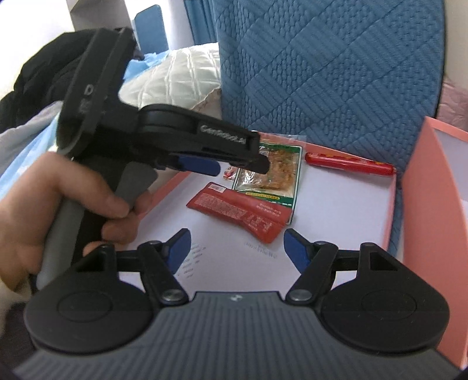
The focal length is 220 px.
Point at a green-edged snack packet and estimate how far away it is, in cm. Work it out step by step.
Pixel: (277, 186)
Edges: (236, 175), (297, 185)
Span in the image = √((297 − 236)² + (185 − 175)²) = 62 px
Actual span ≈ 9.7 cm
Distance from the camera = focal length × actual span / span in the image = 220 × 9.7 / 62 = 34.4 cm
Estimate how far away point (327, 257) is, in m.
0.079
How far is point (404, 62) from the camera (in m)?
0.175
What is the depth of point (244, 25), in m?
0.267
